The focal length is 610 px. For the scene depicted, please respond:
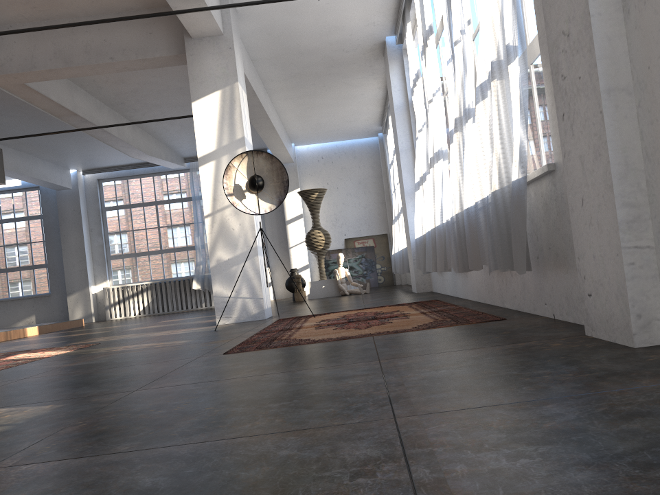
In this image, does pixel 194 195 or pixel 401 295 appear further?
pixel 194 195

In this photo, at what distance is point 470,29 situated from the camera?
470cm

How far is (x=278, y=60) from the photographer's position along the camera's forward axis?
9.86 meters

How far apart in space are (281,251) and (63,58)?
359 inches

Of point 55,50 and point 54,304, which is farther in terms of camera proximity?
point 54,304

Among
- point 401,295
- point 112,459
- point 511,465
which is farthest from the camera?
point 401,295

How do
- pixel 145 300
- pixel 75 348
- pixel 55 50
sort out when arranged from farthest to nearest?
pixel 145 300, pixel 55 50, pixel 75 348

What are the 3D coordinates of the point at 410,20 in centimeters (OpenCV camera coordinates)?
(106, -300, 802)

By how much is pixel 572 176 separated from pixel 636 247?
0.52m

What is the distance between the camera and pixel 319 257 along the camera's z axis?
13035 millimetres

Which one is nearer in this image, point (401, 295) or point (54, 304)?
point (401, 295)

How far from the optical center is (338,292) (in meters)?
12.7

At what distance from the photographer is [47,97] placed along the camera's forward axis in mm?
9082

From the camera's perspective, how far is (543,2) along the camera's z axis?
2.74m

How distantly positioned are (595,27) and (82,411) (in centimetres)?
245

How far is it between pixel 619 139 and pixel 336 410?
1456 mm

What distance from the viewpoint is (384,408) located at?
175 cm

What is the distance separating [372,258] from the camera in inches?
631

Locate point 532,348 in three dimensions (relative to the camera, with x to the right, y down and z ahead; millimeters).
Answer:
(850, 424, 2504)

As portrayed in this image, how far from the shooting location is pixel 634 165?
2.23 meters

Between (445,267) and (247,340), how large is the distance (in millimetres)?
2739

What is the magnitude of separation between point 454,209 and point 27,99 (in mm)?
6908

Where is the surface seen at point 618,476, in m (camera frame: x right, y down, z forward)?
(0.49, 0.39, 1.01)
